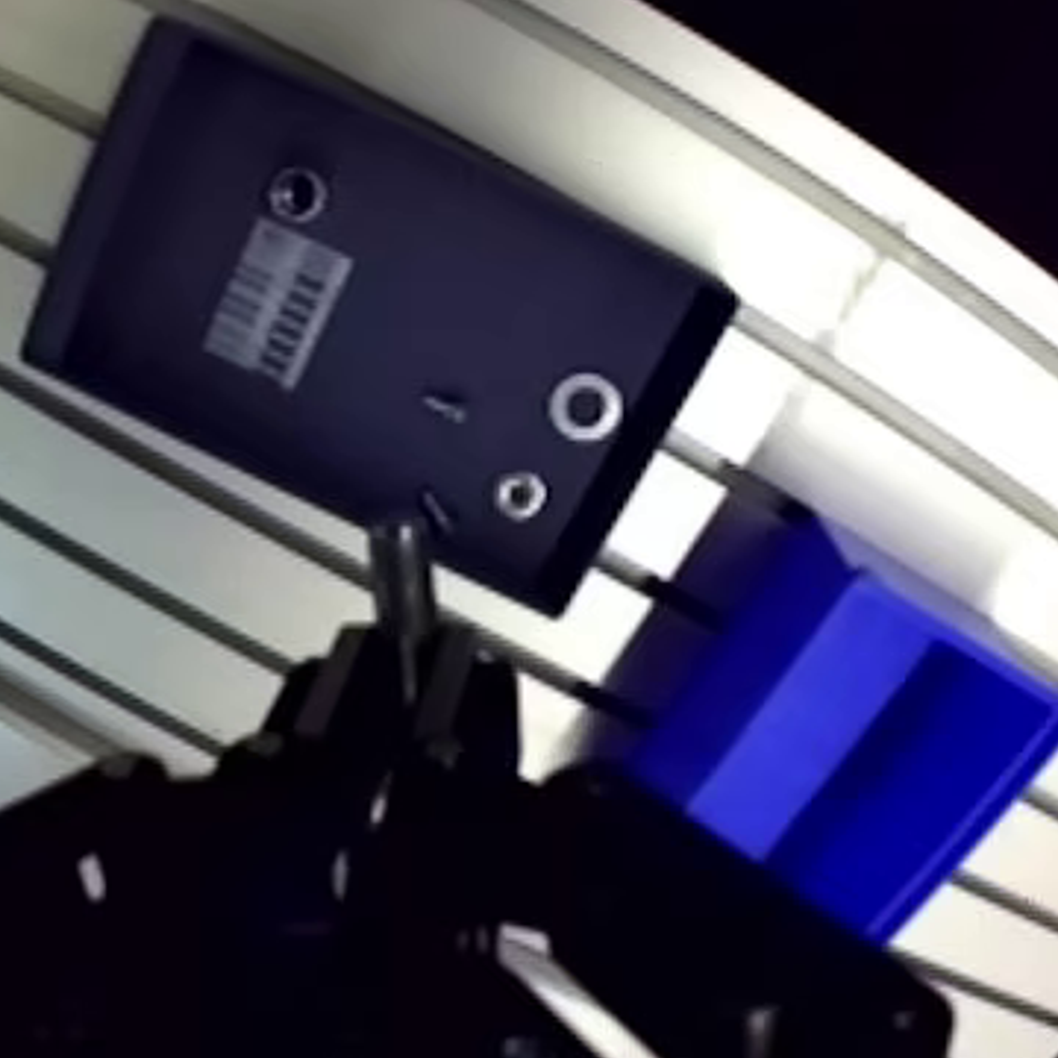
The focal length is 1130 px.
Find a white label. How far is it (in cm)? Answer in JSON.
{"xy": [289, 277], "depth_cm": 35.8}
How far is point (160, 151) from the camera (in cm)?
34.0
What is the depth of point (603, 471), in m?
0.384
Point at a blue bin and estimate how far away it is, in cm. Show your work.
Pixel: (853, 739)
Opposite edges: (721, 638), (985, 830)
Apparent size = √((985 - 721)² + (830 - 638)²) = 326 px
Physical size ≈ 11.7 cm
Distance = focal length × physical size / apparent size = 1130 × 11.7 / 326 = 40.6 cm
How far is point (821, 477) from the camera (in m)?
0.398
